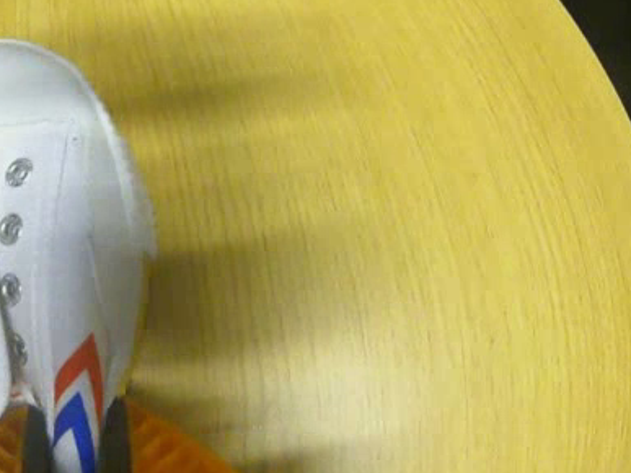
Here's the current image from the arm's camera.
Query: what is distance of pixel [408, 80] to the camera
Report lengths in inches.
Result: 8.7
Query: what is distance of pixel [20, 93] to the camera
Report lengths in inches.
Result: 5.3
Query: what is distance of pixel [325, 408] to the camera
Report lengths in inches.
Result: 6.9
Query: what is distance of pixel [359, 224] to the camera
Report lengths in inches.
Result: 7.7
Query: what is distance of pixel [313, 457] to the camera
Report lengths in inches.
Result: 6.7
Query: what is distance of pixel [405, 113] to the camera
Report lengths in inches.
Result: 8.4
